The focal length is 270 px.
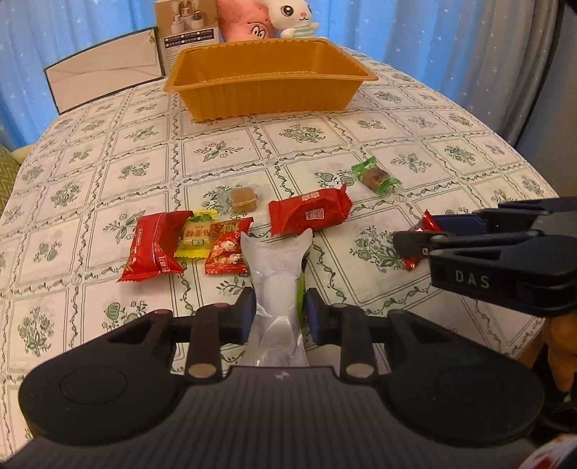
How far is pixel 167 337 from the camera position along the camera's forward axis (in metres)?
0.080

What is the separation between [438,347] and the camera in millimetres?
63

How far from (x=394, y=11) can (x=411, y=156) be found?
79.5 centimetres

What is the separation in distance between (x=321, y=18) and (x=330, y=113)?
58.3 cm

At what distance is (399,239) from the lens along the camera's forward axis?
7.32 inches

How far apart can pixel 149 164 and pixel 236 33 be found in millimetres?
421

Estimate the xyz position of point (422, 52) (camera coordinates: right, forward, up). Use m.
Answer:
(0.505, 0.715, 0.628)

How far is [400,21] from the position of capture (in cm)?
66.6

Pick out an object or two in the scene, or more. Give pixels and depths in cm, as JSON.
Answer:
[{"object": "brown candy", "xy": [243, 197], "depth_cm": 22.7}, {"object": "red packet", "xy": [309, 213], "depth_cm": 20.0}, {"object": "silver snack packet", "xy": [275, 284], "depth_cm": 15.4}, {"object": "empty orange tray", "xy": [267, 77], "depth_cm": 27.8}, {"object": "green-wrapped candy", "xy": [375, 177], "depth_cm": 24.0}]

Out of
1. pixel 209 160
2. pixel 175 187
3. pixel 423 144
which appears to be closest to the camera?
pixel 175 187

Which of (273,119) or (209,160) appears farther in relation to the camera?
(273,119)

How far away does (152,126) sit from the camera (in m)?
0.336

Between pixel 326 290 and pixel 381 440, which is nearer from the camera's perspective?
pixel 381 440

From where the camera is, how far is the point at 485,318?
15.8 centimetres

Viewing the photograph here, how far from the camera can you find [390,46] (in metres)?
0.755

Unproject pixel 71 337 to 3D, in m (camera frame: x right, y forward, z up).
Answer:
(-0.162, 0.148, -0.084)

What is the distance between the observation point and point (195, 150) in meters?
0.293

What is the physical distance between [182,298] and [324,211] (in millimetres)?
122
